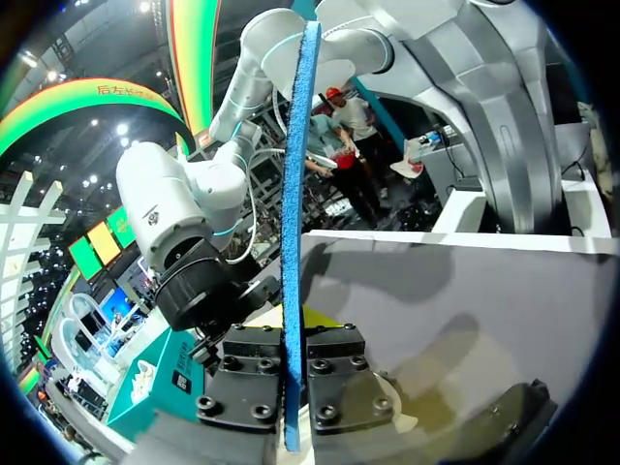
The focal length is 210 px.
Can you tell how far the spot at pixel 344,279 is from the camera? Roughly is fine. ~47 centimetres
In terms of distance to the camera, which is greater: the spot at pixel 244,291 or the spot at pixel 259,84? The spot at pixel 259,84
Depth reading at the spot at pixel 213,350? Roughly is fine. ~18 centimetres
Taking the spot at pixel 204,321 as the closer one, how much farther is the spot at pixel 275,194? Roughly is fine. ~222 centimetres
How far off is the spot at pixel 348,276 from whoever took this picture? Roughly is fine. ~47 centimetres
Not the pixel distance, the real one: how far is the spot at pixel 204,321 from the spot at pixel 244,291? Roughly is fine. ~5 centimetres
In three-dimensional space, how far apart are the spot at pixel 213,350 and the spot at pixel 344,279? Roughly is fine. ~35 centimetres
